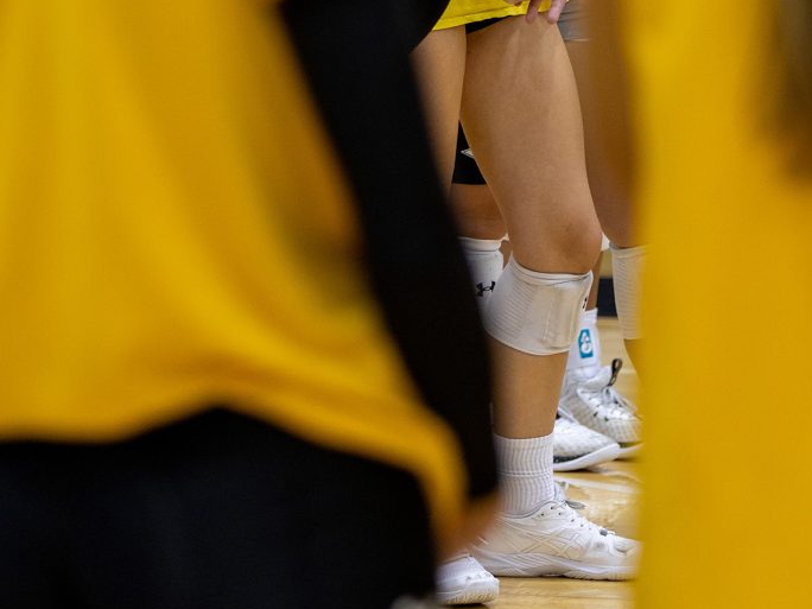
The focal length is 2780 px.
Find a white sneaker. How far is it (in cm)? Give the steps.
Pixel: (556, 547)
Opposite edges: (477, 541), (638, 552)
Size in the image = √((638 − 477)² + (552 − 541)²) = 161 px
Physical size ≈ 25.0 cm
Depth = focal length × physical size / size in the image = 2780 × 25.0 / 161 = 431.7 cm
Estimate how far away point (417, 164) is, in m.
2.53
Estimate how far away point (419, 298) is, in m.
2.53
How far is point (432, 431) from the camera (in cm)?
253.7
